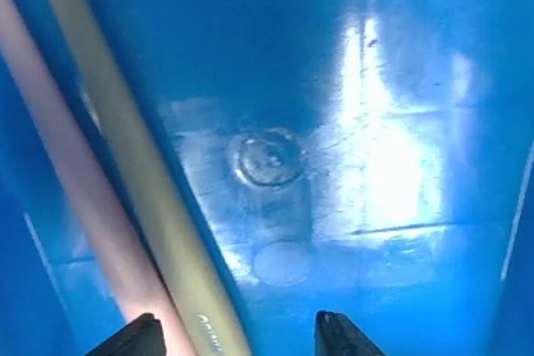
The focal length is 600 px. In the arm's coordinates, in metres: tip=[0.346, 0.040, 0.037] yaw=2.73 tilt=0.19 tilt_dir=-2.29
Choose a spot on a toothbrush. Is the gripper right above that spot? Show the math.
Toothbrush: at (205, 309)
Spot straight below the gripper: (236, 275)
Gap right in the picture ≈ -0.008 m
Gap up in the picture ≈ -0.006 m
Picture right, in the arm's axes = (cos(yaw), sin(yaw)) = (cos(2.73), sin(2.73)) = (-0.916, 0.400)
Picture up, in the arm's axes = (-sin(yaw), cos(yaw)) = (-0.400, -0.916)
Move = gap right × picture right + gap up × picture up = -0.008 × (-0.916, 0.400) + (-0.006) × (-0.400, -0.916) = (0.010, 0.002) m
Target = tip + move = (0.346, 0.040) + (0.010, 0.002) = (0.356, 0.042) m
Length of the move = √(0.010² + 0.002²) = 0.010 m
Lined up (within 0.02 m)? 0.010 < 0.02, so yes
